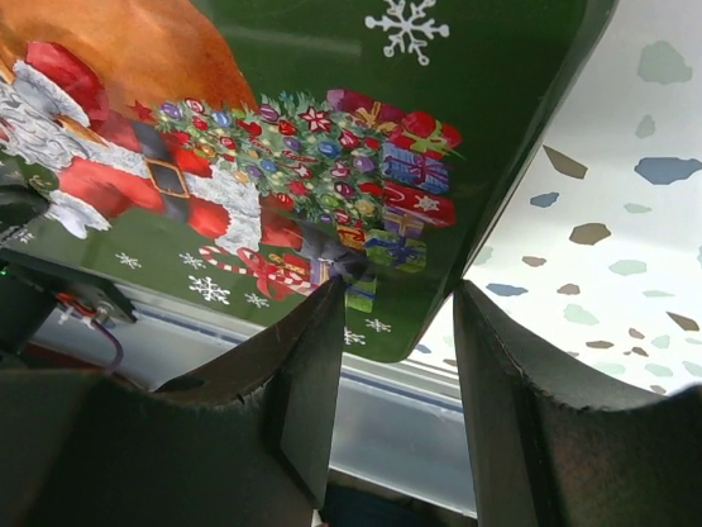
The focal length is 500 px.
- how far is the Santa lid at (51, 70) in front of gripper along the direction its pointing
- 0.5 inches more.
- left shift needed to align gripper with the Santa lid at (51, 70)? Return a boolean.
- True
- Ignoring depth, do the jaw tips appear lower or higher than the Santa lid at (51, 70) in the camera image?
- In the camera image, the jaw tips appear lower than the Santa lid at (51, 70).
